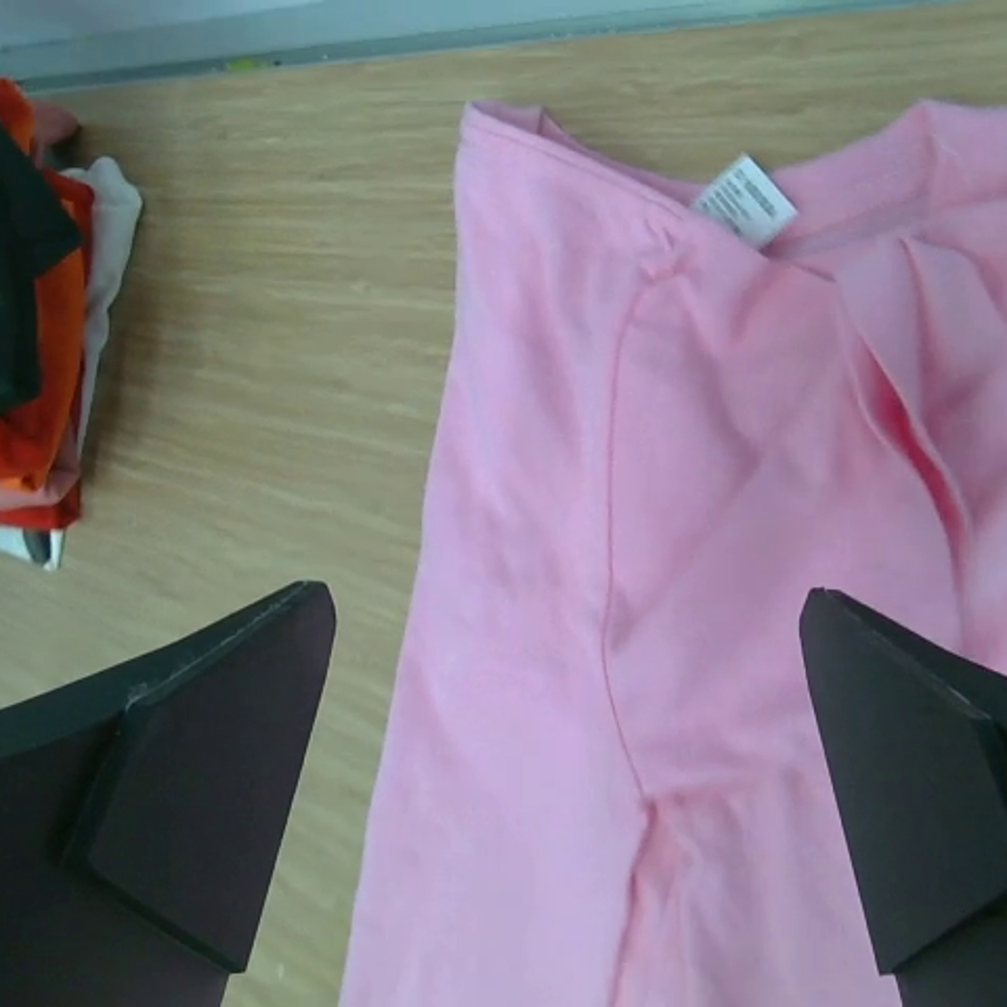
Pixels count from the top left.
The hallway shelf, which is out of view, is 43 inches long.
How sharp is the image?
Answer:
Slightly soft and grainy
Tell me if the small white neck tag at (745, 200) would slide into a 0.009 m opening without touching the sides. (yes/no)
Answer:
no
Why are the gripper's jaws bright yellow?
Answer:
The gripper's jaws aren't bright yellow; they are black.
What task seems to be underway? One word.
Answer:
Folding
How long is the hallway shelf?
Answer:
The hallway shelf is 43 inches long.
